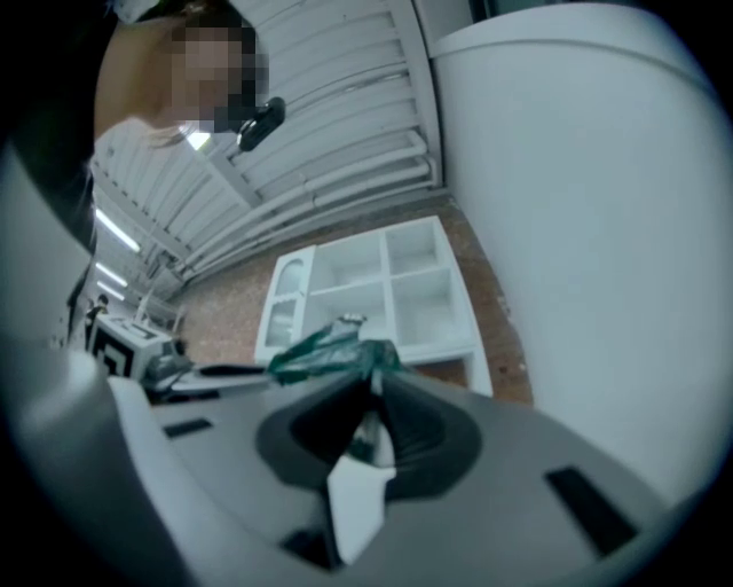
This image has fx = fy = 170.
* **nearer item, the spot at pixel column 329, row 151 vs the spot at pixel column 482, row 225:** The spot at pixel column 482, row 225.
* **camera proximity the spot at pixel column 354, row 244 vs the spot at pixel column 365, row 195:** The spot at pixel column 354, row 244.
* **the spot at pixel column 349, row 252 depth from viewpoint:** 101 centimeters.
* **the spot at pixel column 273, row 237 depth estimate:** 170 centimeters.
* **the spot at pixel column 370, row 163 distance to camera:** 107 centimeters.
